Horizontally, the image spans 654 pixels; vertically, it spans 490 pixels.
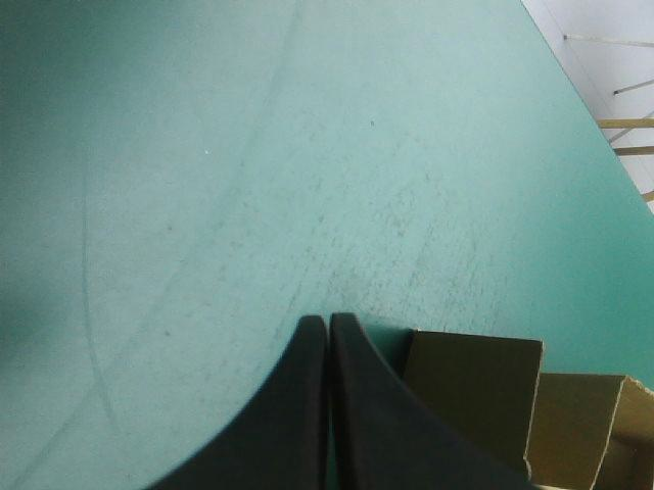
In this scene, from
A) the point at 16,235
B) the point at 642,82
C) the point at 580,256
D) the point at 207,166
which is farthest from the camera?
the point at 642,82

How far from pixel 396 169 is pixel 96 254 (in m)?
0.21

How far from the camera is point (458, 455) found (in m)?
0.07

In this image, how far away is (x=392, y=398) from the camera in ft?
0.27

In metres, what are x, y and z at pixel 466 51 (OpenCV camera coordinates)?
(0.124, -0.146, 0.441)

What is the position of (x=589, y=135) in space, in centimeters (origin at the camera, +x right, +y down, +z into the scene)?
(30.6, -9.8, 58.7)

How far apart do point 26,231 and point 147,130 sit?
0.07 metres

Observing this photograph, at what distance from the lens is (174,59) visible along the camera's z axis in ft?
0.87

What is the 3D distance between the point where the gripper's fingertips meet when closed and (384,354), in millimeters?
233

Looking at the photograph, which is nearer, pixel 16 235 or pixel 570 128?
pixel 16 235

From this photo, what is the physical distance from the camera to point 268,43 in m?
0.30

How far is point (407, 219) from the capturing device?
37.0 centimetres

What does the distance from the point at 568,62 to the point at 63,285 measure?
2.21 metres

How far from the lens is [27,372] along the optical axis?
20.9 cm

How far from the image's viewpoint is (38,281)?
215mm

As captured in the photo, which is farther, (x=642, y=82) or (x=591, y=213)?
(x=642, y=82)

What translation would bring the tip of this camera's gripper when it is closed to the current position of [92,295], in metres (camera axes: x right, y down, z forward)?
(-0.105, 0.002, 0.108)

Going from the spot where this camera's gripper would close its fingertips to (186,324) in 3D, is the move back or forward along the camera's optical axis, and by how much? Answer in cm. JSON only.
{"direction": "forward", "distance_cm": 13.4}

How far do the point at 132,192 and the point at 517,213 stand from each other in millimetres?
353

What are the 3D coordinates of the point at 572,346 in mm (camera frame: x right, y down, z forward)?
(250, 127, 511)

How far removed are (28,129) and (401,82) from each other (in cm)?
25.4

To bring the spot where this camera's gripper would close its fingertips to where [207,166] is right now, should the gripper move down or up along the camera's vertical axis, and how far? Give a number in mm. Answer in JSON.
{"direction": "up", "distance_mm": 60}

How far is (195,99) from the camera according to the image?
270mm

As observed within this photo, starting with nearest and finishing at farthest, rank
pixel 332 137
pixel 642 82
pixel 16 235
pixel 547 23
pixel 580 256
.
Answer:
pixel 16 235 → pixel 332 137 → pixel 580 256 → pixel 547 23 → pixel 642 82

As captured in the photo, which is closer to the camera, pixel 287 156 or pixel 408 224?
pixel 287 156

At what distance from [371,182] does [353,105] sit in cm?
5.4

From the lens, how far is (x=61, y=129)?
0.23 metres
